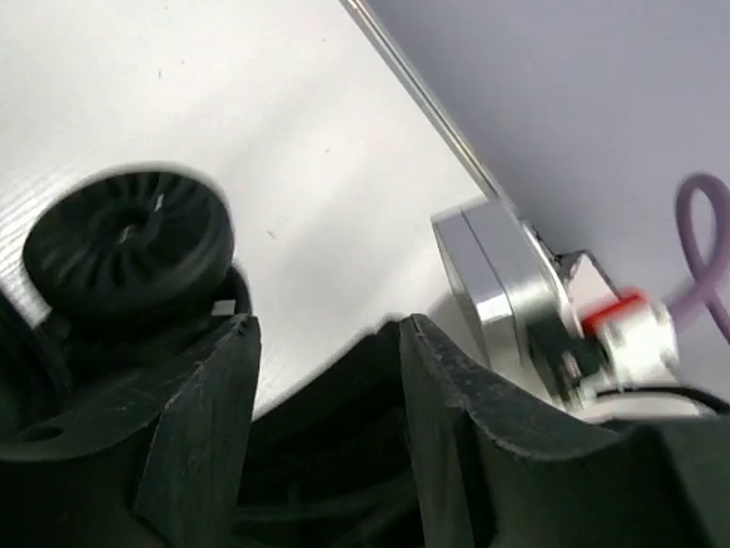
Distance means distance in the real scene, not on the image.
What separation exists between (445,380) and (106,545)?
5.5cm

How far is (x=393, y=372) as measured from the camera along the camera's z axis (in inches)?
7.70

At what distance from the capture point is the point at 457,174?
51.5 centimetres

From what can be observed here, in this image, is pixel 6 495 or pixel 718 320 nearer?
pixel 6 495

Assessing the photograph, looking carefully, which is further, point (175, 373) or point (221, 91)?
point (221, 91)

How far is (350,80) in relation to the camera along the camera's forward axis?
0.457 metres

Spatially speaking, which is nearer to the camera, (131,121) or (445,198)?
(131,121)

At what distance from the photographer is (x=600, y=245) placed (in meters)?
0.586

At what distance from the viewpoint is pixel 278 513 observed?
0.188m

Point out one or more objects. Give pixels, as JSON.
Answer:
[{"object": "wheel", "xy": [131, 236]}]

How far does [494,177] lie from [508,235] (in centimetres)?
42.0

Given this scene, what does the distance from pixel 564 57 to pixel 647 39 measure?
0.063 m

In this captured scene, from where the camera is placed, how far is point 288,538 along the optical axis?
19.9 cm

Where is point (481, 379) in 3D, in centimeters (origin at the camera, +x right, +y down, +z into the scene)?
(1.9, 1.8, 9.8)

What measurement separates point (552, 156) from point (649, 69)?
0.117 meters

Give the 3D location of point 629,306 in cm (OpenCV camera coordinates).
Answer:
(7.2, 0.9, 15.9)

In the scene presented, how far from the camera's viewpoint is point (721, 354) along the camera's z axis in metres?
0.605

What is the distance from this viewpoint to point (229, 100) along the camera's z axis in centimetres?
38.6
